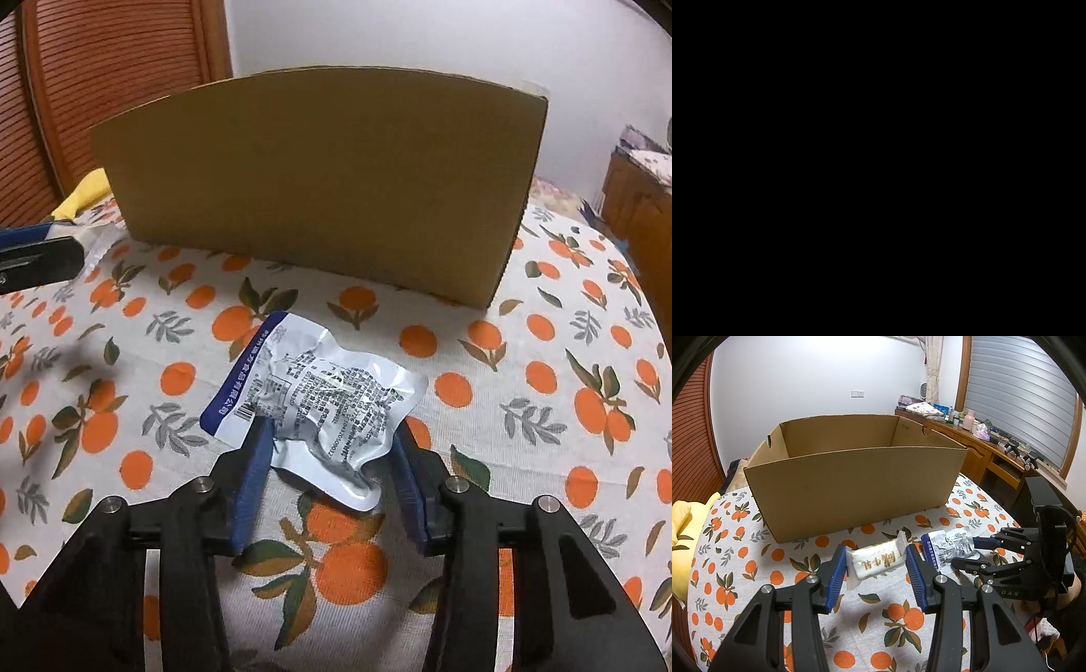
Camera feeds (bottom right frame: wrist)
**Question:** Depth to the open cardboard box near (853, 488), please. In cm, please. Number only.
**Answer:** 18.1

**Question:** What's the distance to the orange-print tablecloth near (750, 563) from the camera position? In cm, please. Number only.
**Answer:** 15.8

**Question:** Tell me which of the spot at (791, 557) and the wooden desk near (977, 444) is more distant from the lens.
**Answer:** wooden desk near (977, 444)

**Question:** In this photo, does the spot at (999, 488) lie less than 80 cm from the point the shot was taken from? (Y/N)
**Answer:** N

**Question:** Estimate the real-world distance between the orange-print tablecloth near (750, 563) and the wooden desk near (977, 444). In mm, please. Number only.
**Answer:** 1538

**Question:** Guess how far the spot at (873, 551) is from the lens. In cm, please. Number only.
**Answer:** 11.2

